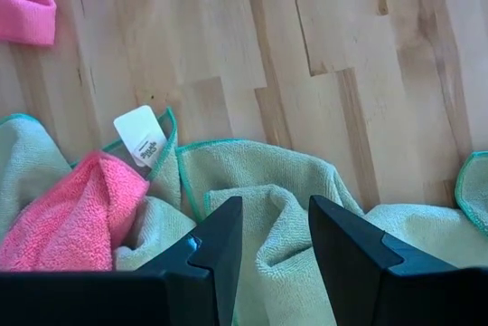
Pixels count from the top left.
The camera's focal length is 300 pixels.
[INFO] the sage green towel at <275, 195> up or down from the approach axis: down
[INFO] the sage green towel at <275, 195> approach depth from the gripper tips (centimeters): 14.6
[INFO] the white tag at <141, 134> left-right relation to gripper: left
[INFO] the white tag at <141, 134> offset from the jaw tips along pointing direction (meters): 0.169
